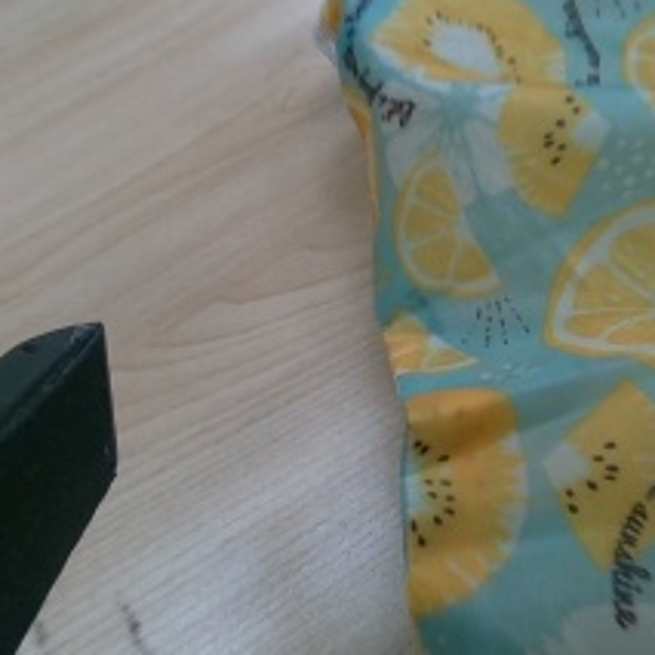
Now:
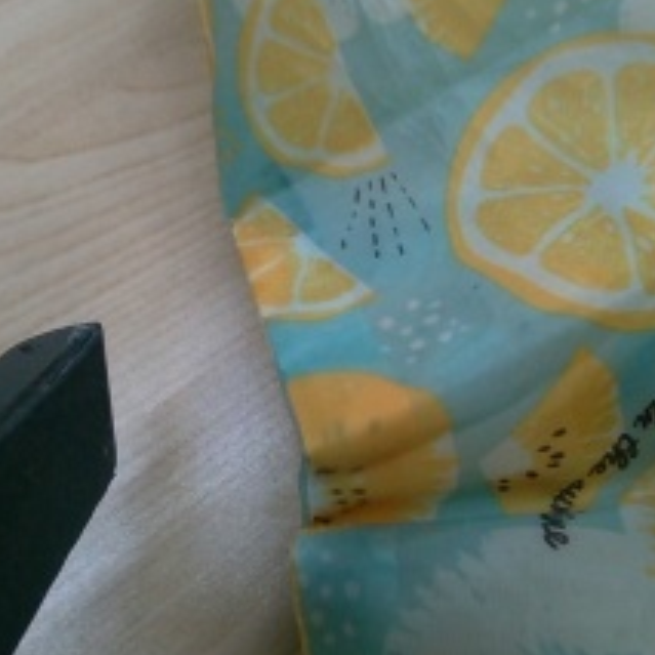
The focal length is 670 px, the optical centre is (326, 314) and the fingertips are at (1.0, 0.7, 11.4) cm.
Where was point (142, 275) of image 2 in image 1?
[321, 389]
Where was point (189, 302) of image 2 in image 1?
[355, 412]
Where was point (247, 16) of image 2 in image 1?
[401, 189]
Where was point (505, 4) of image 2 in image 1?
[585, 180]
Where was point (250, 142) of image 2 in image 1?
[399, 274]
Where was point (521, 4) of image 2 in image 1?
[597, 180]
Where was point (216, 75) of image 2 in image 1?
[378, 228]
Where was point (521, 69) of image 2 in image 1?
[602, 223]
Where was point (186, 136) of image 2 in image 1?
[353, 283]
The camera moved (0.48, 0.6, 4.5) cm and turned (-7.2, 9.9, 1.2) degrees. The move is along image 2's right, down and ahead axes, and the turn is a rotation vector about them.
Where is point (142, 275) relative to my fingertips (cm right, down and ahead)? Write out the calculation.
Match in image 1: (321, 389)
Lens distortion: small
With the camera's turn undone = (321, 389) rotated by (7.2, -9.9, -1.2) degrees = (205, 306)
Parallax in x = 205 − 142 = 63 px
Pixels from centre = 205 − 326 = -121 px
Depth = (focal length × move right − pixels from centre × move ahead) / parallax = (670 × 0.48 − (-121) × 4.5) / 63 = (321.6 − (-544.5)) / 63 = 866.1 / 63 = 13.7 cm
Right of the camera = (x − centre x) × depth / focal length = (142 − 326) × 13.7 / 670 = -3.8 cm
Down from the camera = (y − centre y) × depth / focal length = (275 − 314) × 13.7 / 670 = -0.8 cm
Offset = (right, down, depth) − fingertips = (-3.8, -0.8, 13.7) − (1.0, 0.7, 11.4) = (-4.8, -1.5, 2.3) cm
Between the fingers? no
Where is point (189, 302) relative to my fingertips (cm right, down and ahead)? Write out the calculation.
Match in image 1: (355, 412)
Lens distortion: small
With the camera's turn undone = (355, 412) rotated by (7.2, -9.9, -1.2) degrees = (240, 328)
Parallax in x = 240 − 189 = 51 px
Pixels from centre = 240 − 326 = -86 px
Depth = (focal length × move right − pixels from centre × move ahead) / parallax = (670 × 0.48 − (-86) × 4.5) / 51 = (321.6 − (-387)) / 51 = 708.6 / 51 = 13.9 cm
Right of the camera = (x − centre x) × depth / focal length = (189 − 326) × 13.9 / 670 = -2.8 cm
Down from the camera = (y − centre y) × depth / focal length = (302 − 314) × 13.9 / 670 = -0.2 cm
Offset = (right, down, depth) − fingertips = (-2.8, -0.2, 13.9) − (1.0, 0.7, 11.4) = (-3.8, -0.9, 2.5) cm
Between the fingers? no
